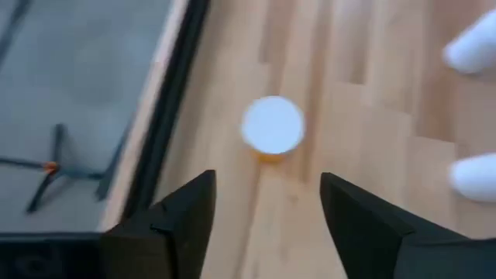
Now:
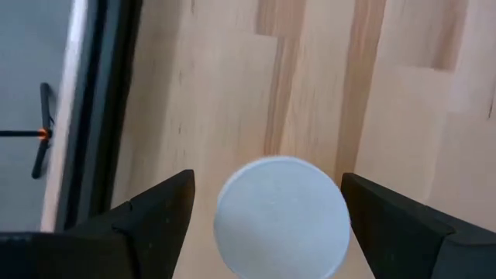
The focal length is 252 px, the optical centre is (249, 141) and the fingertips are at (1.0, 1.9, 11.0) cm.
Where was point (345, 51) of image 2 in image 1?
[307, 75]
